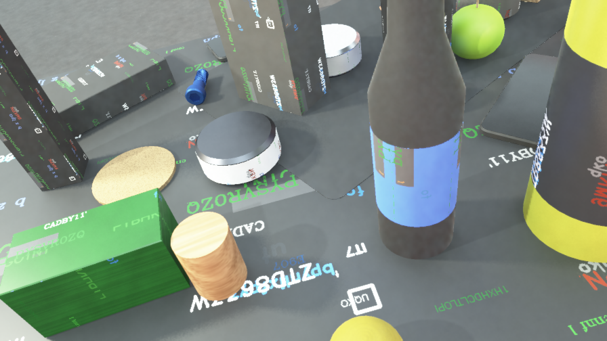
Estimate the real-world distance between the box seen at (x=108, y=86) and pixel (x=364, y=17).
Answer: Best guess: 14.8 inches.
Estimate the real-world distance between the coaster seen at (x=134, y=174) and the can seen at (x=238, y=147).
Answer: Best guess: 5.2 inches.
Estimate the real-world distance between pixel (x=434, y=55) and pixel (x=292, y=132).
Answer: Best guess: 10.5 inches.
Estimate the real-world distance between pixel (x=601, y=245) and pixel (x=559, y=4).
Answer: Best guess: 16.8 inches.
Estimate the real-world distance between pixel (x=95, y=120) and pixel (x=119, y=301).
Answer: Best guess: 11.8 inches.
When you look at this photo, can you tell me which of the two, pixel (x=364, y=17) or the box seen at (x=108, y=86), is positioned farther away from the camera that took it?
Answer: Pixel (x=364, y=17) is the more distant one.
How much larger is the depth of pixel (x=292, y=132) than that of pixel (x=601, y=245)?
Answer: 7.3 inches more distance.
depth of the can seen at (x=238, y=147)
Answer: It's about 17.3 inches away.
